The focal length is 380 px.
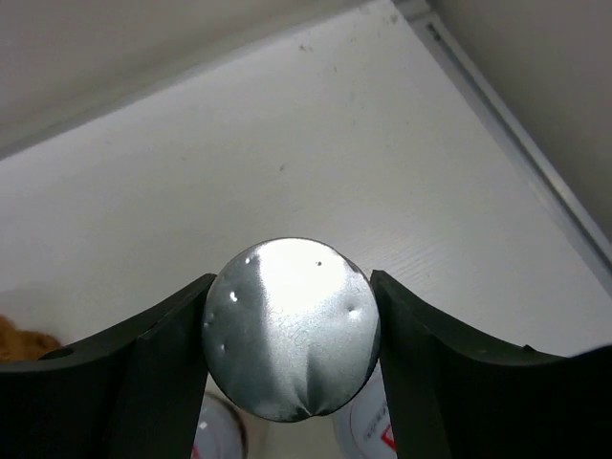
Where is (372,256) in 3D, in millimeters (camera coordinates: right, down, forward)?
(54, 20, 317)

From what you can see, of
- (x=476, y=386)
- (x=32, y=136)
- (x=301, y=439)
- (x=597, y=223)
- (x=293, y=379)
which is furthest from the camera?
(x=32, y=136)

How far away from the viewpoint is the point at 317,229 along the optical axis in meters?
0.327

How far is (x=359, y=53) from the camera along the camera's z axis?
0.385 m

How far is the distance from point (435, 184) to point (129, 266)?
28.0 centimetres

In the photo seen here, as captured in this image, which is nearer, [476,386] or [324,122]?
[476,386]

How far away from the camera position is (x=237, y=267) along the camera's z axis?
0.365ft

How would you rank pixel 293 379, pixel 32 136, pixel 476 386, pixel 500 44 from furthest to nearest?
pixel 32 136, pixel 500 44, pixel 293 379, pixel 476 386

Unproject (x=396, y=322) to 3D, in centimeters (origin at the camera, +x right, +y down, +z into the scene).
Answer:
(2.6, 2.6, 10.9)

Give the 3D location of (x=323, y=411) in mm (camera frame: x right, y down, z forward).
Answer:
(4, 48, 100)

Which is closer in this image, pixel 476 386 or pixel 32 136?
pixel 476 386

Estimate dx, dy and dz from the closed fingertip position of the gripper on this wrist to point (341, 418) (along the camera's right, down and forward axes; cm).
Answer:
(2.3, 7.9, 5.0)

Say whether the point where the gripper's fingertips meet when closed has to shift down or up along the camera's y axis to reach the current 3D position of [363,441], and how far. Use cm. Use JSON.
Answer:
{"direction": "down", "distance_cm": 8.7}

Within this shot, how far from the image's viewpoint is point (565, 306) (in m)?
0.295

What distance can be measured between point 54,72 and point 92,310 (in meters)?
0.231

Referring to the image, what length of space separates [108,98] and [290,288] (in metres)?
0.385

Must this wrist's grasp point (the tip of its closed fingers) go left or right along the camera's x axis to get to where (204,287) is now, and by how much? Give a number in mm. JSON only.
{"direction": "left", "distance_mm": 30}

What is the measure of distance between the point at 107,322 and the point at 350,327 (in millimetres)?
281

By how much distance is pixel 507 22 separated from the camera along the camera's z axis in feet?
1.125

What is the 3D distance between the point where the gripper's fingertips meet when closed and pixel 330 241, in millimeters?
176

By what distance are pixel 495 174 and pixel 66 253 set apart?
0.392 meters

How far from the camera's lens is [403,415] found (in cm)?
10.3

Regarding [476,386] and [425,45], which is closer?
[476,386]

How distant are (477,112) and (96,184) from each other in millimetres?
373

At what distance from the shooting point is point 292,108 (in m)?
0.369

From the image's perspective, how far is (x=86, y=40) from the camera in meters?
0.343

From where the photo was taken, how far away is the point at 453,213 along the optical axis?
324 mm
